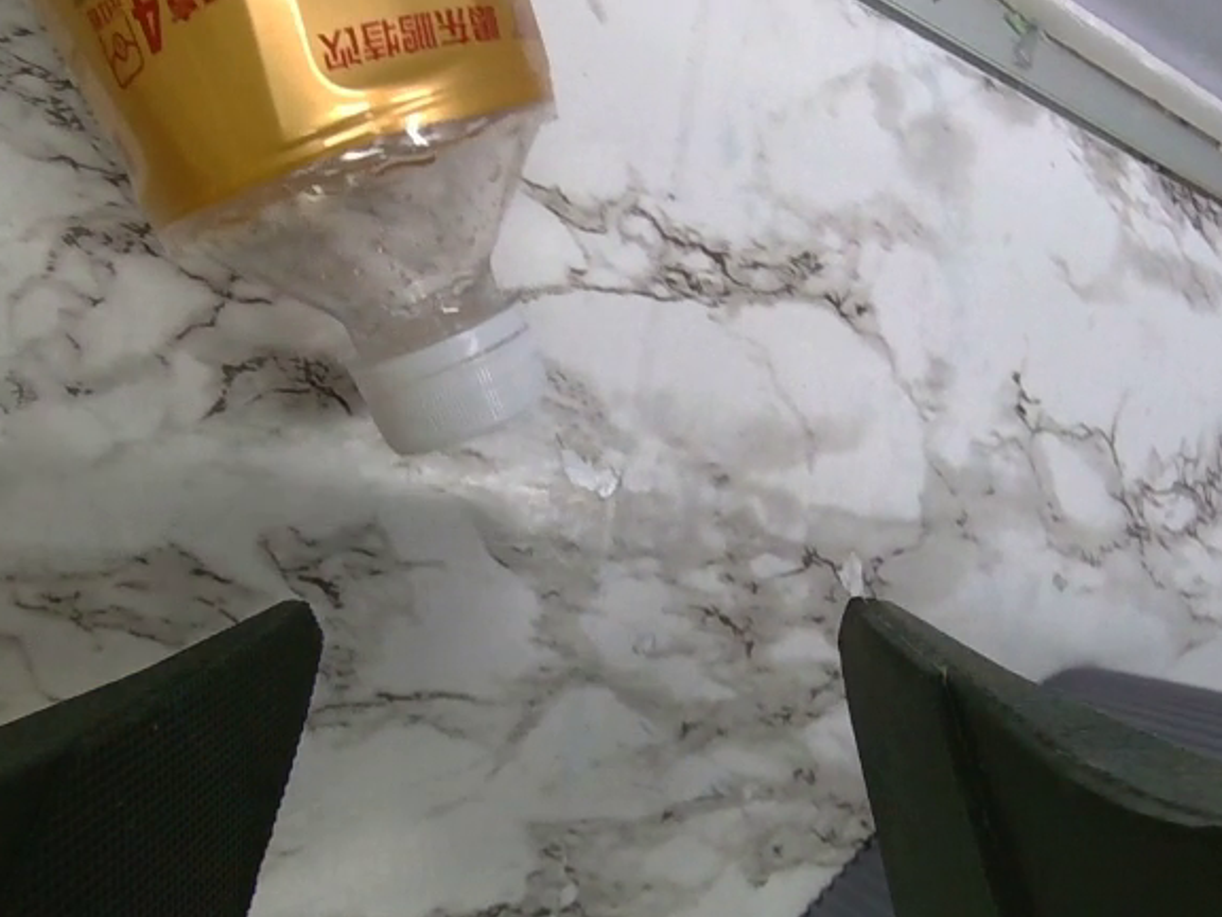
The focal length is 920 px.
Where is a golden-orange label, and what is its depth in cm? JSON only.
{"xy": [240, 77], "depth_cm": 11.1}
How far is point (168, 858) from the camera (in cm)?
10.0
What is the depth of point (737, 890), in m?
0.243
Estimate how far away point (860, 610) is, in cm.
14.3
